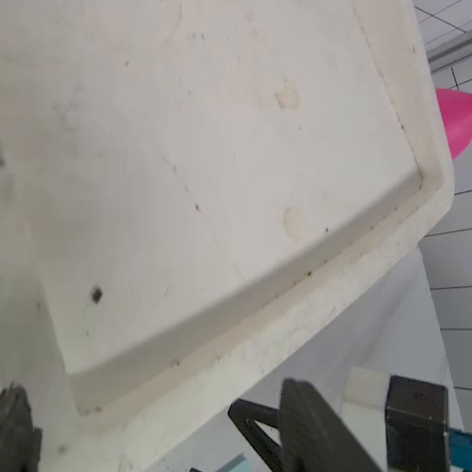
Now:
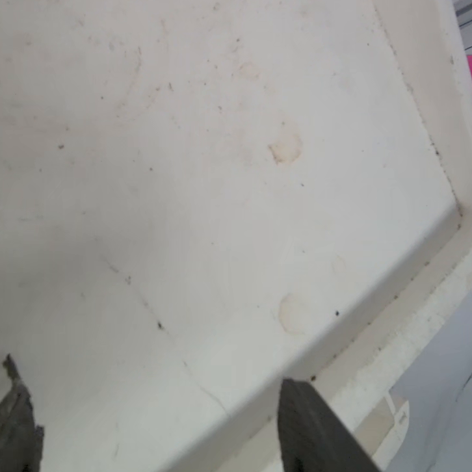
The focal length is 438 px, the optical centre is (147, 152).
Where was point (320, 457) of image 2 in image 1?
on the gripper
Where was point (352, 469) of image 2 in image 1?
on the gripper
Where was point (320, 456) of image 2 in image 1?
on the gripper
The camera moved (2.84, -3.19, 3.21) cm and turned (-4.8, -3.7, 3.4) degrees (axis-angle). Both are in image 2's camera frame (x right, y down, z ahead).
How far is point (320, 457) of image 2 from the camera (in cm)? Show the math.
In image 1: it moves with the camera, so can't triangulate
Depth ≈ 7.2 cm
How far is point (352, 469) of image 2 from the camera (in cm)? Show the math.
In image 1: it moves with the camera, so can't triangulate
Depth ≈ 6.8 cm
